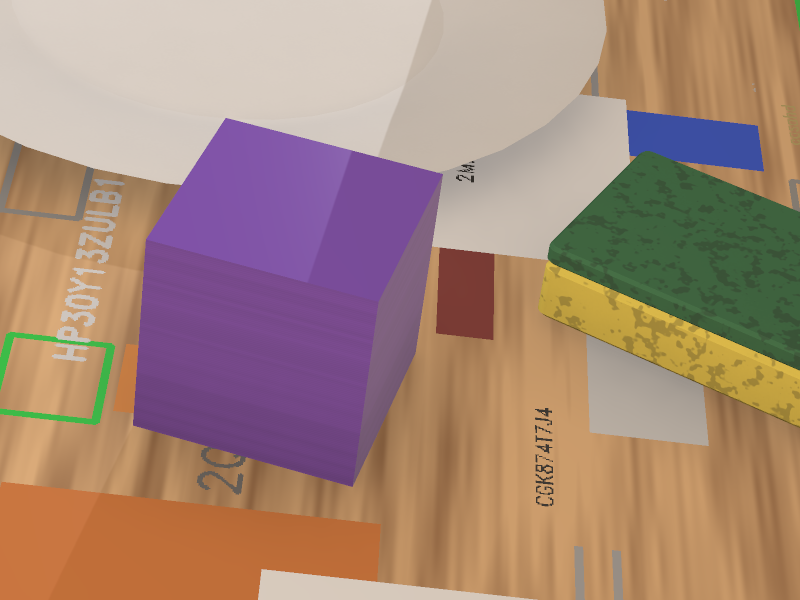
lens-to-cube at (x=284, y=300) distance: 63.2 cm.
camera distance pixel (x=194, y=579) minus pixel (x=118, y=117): -13.9 cm.
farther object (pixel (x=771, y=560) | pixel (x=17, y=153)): Pixel (x=17, y=153).
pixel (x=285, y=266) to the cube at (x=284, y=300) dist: 0.8 cm.
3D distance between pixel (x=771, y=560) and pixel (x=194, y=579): 14.9 cm.
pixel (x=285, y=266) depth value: 63.1 cm.
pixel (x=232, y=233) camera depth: 64.0 cm.
